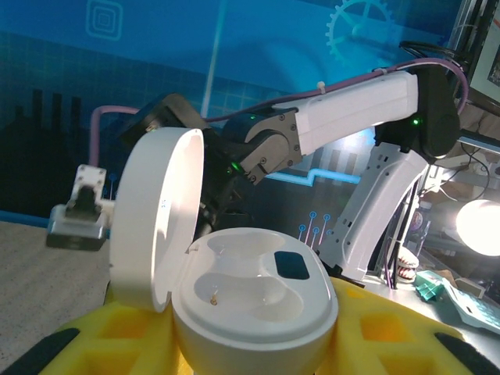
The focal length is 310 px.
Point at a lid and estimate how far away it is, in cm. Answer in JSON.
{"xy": [157, 205], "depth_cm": 5.8}
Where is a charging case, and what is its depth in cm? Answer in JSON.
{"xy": [251, 293], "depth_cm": 7.2}
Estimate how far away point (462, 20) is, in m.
0.663
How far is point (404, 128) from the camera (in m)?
0.404
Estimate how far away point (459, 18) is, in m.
0.667
